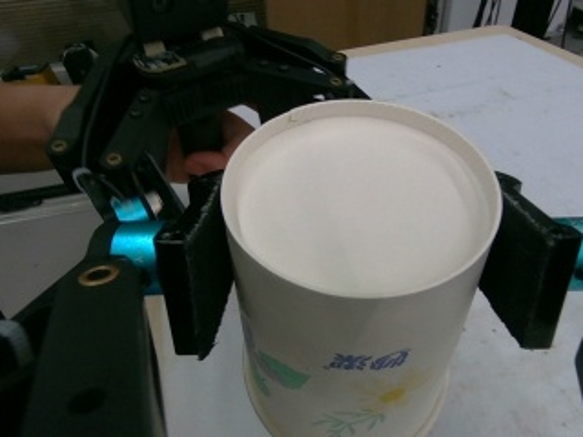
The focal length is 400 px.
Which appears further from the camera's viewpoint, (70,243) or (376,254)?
(70,243)

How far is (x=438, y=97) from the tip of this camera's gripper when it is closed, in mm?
380

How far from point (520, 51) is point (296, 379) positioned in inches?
22.86

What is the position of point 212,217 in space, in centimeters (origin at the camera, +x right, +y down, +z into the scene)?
(-1.6, 0.0, 8.2)

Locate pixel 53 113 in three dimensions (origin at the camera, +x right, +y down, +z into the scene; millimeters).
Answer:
(-146, -64, 252)

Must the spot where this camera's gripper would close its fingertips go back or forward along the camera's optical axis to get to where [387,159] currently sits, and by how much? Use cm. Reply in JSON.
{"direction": "back", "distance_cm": 2.1}

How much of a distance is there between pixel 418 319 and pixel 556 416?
0.167 meters

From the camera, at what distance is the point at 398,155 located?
9.1cm

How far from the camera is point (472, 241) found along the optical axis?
7.5 cm

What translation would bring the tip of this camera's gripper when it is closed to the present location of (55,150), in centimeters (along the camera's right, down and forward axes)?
(-9.9, -3.0, 3.3)

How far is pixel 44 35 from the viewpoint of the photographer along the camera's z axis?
146.2 cm

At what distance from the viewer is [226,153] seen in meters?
0.220

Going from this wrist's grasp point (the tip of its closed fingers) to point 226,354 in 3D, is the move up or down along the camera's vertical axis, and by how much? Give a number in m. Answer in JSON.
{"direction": "down", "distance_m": 0.070}

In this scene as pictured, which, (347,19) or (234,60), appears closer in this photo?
(234,60)

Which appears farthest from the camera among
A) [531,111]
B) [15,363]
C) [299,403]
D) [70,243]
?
[70,243]

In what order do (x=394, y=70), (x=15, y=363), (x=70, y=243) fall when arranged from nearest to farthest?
(x=15, y=363), (x=394, y=70), (x=70, y=243)

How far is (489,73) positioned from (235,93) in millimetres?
405

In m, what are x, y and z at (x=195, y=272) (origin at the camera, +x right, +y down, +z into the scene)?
(-0.018, 0.010, 0.077)

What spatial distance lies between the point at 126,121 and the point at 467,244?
0.432 ft

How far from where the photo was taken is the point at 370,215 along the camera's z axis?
8.0 cm

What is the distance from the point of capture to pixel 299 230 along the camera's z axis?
0.080 metres

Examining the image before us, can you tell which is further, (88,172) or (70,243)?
(70,243)

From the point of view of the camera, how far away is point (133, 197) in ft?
0.467

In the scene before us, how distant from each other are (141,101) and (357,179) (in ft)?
0.365

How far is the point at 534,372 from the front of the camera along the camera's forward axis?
195 millimetres

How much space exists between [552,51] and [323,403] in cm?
59.6

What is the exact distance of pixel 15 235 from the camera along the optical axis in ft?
4.245
